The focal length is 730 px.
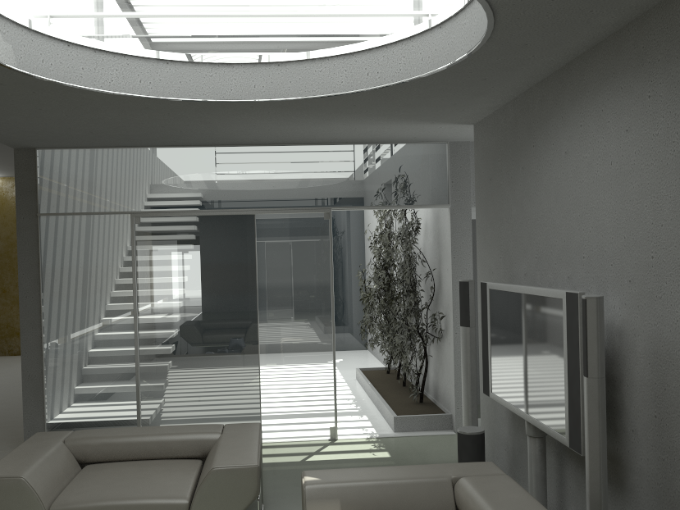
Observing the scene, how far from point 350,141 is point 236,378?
2369 millimetres

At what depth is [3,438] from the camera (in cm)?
692

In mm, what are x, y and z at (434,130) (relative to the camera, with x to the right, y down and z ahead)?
(790, -1041, 6144)

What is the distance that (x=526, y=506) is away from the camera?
308 centimetres

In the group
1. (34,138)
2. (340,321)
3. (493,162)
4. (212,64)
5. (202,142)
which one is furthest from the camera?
(340,321)

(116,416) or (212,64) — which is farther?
(116,416)

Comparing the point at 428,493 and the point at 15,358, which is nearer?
the point at 428,493

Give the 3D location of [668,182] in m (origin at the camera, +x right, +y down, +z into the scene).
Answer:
(1.37, -0.30, 3.07)

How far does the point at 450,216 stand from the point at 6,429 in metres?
4.94

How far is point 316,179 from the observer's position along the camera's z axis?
21.8ft

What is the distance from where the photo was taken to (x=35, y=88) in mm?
4253

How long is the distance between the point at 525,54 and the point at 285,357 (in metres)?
3.66

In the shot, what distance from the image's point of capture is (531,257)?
4.68 meters

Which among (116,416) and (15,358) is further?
(15,358)

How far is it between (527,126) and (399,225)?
4.70m

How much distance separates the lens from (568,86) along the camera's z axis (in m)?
4.07

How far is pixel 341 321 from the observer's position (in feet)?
42.0

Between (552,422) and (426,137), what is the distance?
10.8 feet

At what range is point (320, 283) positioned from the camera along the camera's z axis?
21.6 ft

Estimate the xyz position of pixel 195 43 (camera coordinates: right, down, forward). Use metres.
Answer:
(-0.87, -1.27, 4.38)

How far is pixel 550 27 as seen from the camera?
3.41 meters

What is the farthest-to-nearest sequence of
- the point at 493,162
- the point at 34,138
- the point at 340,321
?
the point at 340,321, the point at 34,138, the point at 493,162

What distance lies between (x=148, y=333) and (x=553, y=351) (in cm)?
388
